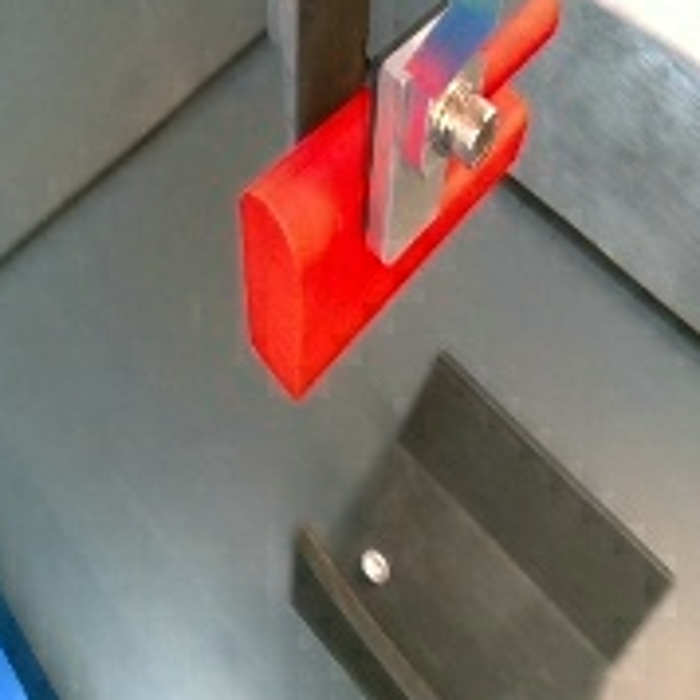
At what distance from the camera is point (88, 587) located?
27.1cm

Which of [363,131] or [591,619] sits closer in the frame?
[363,131]

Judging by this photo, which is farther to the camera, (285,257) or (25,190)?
(25,190)

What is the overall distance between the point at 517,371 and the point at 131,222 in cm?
22.5

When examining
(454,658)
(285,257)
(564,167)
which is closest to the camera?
(285,257)

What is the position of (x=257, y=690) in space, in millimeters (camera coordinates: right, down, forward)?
(-39, 108, 263)

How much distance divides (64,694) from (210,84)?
0.278m

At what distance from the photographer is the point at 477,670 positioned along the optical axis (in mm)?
269

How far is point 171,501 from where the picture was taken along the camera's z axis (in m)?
0.290

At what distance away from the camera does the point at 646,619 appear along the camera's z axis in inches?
10.50

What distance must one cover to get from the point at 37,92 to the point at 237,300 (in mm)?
140

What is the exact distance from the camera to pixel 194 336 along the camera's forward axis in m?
0.324

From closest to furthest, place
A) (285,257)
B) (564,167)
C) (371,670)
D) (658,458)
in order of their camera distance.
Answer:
(285,257), (371,670), (658,458), (564,167)

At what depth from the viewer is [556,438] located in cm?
32.2

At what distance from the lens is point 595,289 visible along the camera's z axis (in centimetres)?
36.0

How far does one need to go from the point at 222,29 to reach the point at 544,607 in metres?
0.313

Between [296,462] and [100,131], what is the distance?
7.31 inches

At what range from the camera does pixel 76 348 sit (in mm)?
314

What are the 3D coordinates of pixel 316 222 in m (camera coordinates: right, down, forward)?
(-0.007, -0.021, 0.133)

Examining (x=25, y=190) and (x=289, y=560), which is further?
(x=25, y=190)

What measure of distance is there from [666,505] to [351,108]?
252 mm

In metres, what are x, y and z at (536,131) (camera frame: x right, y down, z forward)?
(0.111, -0.097, 0.366)

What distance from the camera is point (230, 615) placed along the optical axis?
0.273 m
